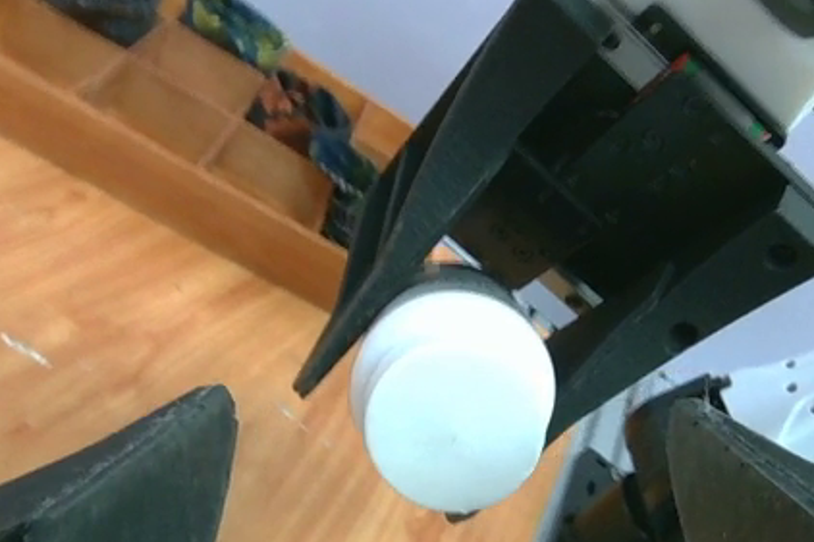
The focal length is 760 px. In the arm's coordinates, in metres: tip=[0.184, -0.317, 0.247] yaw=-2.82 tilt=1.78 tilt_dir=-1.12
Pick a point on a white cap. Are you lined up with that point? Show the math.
White cap: pixel (454, 377)
Going straight down, the gripper lands at: (408, 453)
Offset right in the picture ≈ 0.001 m
Offset up in the picture ≈ 0.010 m
Picture right, in the arm's axes = (cos(yaw), sin(yaw)) = (cos(-2.82), sin(-2.82)) = (-0.949, -0.316)
Picture up, in the arm's axes = (-sin(yaw), cos(yaw)) = (0.316, -0.949)
Move = offset right × picture right + offset up × picture up = 0.001 × (-0.949, -0.316) + 0.010 × (0.316, -0.949) = (0.002, -0.010) m
New position = tip + move = (0.184, -0.317) + (0.002, -0.010) = (0.186, -0.327) m
Length of the move = √(0.002² + (-0.010)²) = 0.010 m
Lined up (within 0.02 m)? 0.010 < 0.02, so yes
